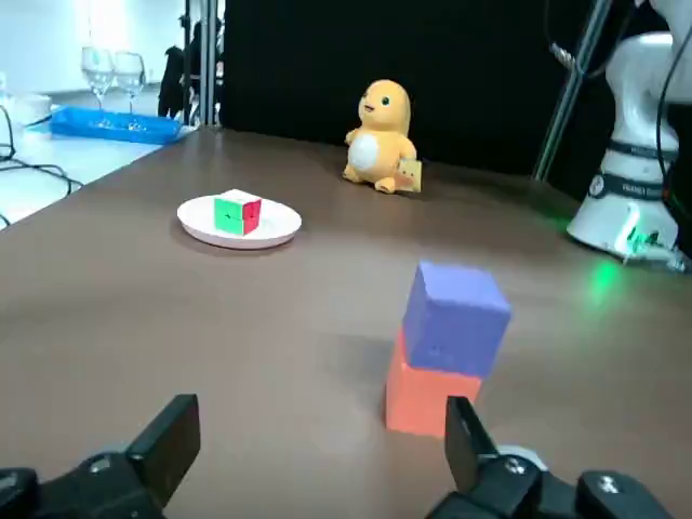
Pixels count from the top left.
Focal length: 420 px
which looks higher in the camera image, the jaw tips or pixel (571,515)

The jaw tips

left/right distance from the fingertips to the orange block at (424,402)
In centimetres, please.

6 cm right

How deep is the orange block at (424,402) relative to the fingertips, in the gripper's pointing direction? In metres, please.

Roughly 0.16 m

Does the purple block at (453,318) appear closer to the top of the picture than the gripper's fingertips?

Yes

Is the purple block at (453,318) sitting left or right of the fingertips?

Right

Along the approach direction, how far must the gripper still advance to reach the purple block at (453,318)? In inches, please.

Roughly 5 in

